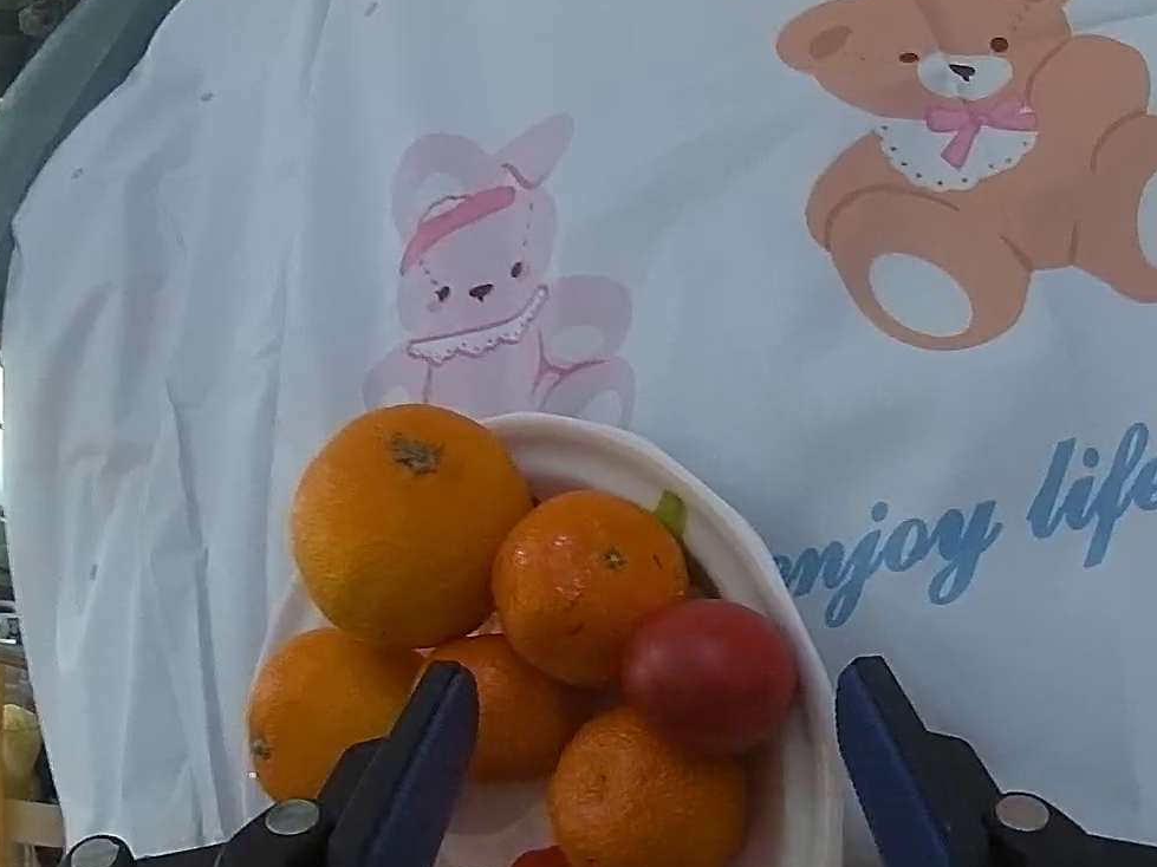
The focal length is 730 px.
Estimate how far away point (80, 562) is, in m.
0.323
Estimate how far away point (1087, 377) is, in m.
0.133
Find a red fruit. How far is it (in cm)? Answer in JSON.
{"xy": [708, 670], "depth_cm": 13.1}
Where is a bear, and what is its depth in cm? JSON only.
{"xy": [1011, 152], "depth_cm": 15.0}
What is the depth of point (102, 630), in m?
0.295
